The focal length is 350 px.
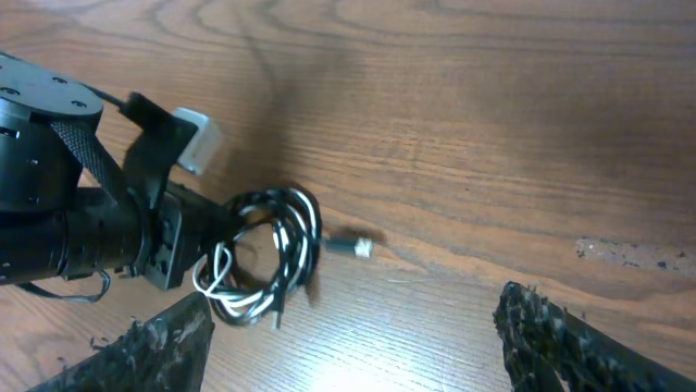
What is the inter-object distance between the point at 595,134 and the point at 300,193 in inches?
9.59

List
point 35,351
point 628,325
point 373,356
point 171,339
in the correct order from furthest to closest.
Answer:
point 35,351, point 373,356, point 628,325, point 171,339

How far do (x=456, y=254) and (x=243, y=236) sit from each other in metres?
0.21

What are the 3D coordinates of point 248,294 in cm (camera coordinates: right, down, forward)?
(-9.0, 9.4, 32.9)

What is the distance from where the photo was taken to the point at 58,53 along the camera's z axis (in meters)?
0.56

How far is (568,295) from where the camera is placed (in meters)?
0.24

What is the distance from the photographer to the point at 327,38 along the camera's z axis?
36.7cm

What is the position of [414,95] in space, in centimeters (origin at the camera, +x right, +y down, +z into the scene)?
(6.3, -8.9, 31.7)

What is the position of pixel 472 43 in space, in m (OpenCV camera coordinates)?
(0.112, -0.132, 0.307)

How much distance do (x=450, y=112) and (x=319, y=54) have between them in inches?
6.05

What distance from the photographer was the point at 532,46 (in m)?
0.29

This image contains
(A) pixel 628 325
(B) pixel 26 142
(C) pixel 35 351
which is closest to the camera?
(B) pixel 26 142

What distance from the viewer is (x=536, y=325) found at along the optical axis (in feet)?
0.24

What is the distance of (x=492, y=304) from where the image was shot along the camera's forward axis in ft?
0.86

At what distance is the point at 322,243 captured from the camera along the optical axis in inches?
12.69

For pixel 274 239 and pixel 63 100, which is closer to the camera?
pixel 63 100

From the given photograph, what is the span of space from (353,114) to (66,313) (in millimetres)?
432

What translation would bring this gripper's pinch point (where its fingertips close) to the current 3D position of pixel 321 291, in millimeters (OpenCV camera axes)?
(-21, 51, 220)

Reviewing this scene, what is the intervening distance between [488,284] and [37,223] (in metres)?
0.30

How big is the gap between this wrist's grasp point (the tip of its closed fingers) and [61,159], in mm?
191

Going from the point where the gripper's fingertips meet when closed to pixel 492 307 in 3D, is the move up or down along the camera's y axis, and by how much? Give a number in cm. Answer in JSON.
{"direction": "down", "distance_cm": 4.9}

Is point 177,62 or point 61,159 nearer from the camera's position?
point 61,159

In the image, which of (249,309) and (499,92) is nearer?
(499,92)

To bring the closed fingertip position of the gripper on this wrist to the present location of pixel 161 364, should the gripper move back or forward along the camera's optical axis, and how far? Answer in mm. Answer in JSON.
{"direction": "back", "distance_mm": 25}

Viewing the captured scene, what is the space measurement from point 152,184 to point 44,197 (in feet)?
0.23

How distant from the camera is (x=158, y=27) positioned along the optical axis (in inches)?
18.83

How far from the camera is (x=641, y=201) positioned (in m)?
0.24
